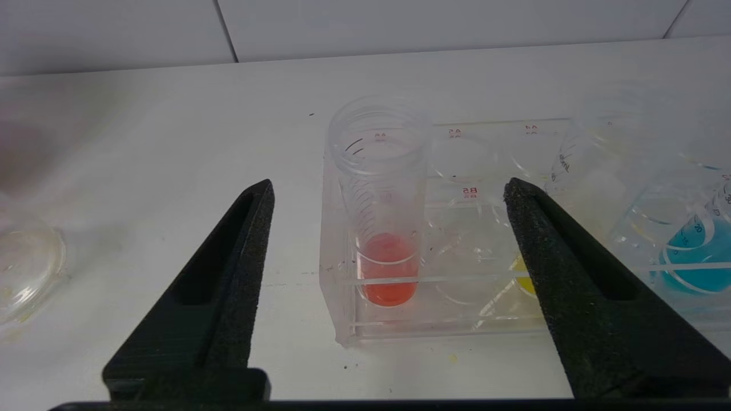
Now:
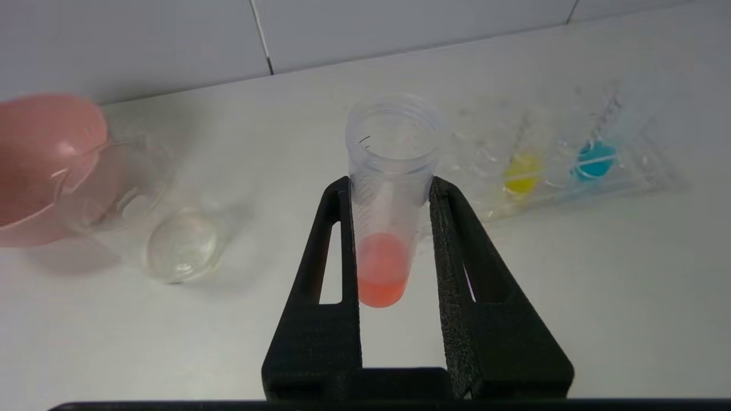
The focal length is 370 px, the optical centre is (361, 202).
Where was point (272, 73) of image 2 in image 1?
[236, 60]
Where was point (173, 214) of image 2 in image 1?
[16, 226]
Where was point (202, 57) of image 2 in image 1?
[138, 24]
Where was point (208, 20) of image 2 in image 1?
out of view
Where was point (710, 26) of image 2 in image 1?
out of view
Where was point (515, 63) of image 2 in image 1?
[575, 84]
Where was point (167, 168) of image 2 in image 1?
[49, 160]
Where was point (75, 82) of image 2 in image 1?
out of view
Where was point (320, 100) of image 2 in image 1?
[280, 100]
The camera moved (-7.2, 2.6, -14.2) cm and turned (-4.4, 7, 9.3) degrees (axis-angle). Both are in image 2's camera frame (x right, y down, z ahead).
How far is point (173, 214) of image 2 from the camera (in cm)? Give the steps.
In image 1: (16, 226)
Lens distortion: small
With the camera's turn undone = (16, 226) rotated by (4.4, -7, -9.3) degrees = (-68, 265)
Disparity in x = -68 - 173 = -241 px
Pixels from centre = -68 - 361 = -429 px
Depth = (focal length * move right - pixels from centre * move ahead) / disparity = (370 * (-7.2) - (-429) * (-14.2)) / (-241) = (-2664 - 6091.8) / (-241) = -8755.8 / (-241) = 36.3 cm
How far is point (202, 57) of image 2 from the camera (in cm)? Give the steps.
In image 1: (138, 24)
Lens distortion: small
With the camera's turn undone = (138, 24) rotated by (4.4, -7, -9.3) degrees = (27, 17)
Disparity in x = 27 - 202 = -175 px
Pixels from centre = 27 - 361 = -334 px
Depth = (focal length * move right - pixels from centre * move ahead) / disparity = (370 * (-7.2) - (-334) * (-14.2)) / (-175) = (-2664 - 4742.8) / (-175) = -7406.8 / (-175) = 42.3 cm
